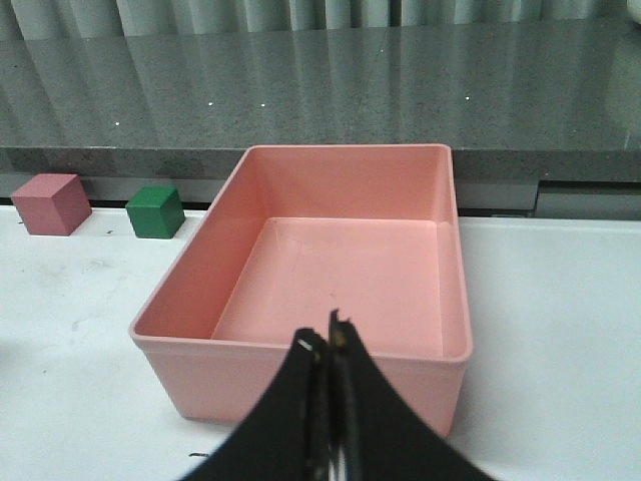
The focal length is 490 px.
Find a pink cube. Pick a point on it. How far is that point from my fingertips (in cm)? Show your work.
Where the fingertips would meet: at (329, 364), depth ~ 11.7 cm
Pink cube: at (52, 204), depth ~ 63.3 cm
Forward = object depth - fingertip depth = 63.3 - 11.7 = 51.6 cm
Right of the fingertips ~ -34.0 cm
Down from the fingertips ~ -6.2 cm
Total distance = sqrt(forward**2 + right**2 + down**2) = sqrt(51.6**2 + (-34.0)**2 + (-6.2)**2) = 62.1 cm
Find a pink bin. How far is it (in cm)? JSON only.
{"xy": [314, 229], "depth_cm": 61.8}
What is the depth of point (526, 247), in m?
0.563
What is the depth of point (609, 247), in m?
0.552
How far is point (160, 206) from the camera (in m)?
0.610
